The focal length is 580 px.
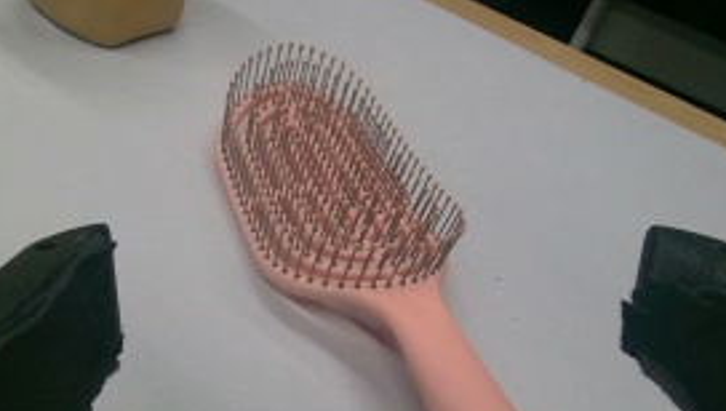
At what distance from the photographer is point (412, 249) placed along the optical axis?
0.20 metres

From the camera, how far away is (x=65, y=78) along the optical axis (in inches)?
9.85

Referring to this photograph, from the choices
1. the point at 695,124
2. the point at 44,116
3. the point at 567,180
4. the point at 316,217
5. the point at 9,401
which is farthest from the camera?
the point at 695,124

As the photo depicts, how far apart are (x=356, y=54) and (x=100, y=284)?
0.28 metres

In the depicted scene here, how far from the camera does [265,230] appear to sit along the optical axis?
200 millimetres

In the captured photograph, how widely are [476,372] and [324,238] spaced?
0.07m

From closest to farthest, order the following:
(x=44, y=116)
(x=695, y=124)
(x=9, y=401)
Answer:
(x=9, y=401)
(x=44, y=116)
(x=695, y=124)

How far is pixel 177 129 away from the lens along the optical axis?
0.797 ft

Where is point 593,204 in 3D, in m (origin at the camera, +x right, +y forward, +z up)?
(0.108, 0.281, 0.001)

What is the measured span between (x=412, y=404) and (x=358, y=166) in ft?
0.31

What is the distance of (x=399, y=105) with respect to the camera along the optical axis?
1.004 ft

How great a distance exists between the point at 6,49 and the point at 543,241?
0.834 ft

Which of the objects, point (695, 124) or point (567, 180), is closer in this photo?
point (567, 180)

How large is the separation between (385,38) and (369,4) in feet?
0.16

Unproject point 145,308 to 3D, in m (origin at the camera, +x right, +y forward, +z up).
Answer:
(-0.067, 0.173, -0.031)

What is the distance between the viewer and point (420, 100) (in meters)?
0.32

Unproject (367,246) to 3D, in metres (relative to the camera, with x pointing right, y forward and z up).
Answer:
(0.001, 0.196, -0.014)

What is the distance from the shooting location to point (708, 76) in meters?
1.52

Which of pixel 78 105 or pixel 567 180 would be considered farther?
pixel 567 180

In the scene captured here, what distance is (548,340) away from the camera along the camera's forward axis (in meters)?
0.21

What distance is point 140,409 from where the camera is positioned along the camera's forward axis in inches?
5.88

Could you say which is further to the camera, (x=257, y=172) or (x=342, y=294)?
(x=257, y=172)

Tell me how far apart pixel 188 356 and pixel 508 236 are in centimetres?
14.2
